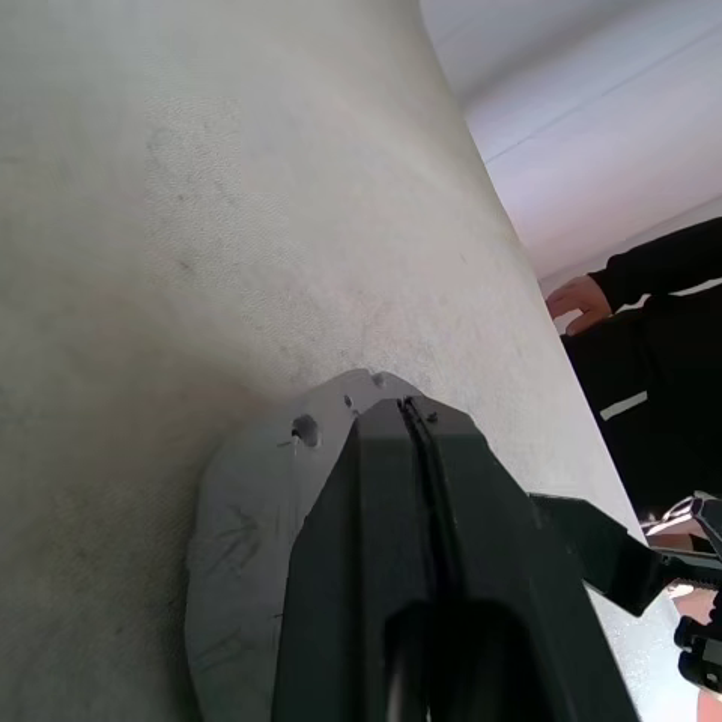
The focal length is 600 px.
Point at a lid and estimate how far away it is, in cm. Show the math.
Pixel: (250, 519)
Edge pixels: (194, 686), (339, 377)
Size in the image = √((339 - 194)² + (686 - 377)²) = 341 px
Actual size ≈ 6.3 cm
Depth = focal length × actual size / size in the image = 600 × 6.3 / 341 = 11.1 cm
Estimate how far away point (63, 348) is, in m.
0.11
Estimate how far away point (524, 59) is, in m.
0.89
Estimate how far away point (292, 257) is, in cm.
20.2
